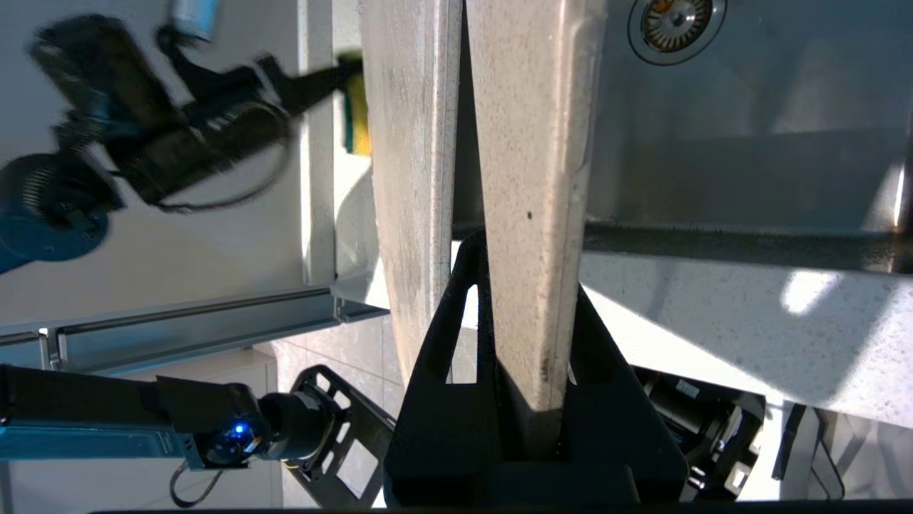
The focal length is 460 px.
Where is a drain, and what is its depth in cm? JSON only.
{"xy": [673, 26], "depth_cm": 55.0}
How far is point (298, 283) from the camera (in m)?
0.707
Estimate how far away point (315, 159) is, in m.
0.724
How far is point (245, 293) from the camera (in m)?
0.649
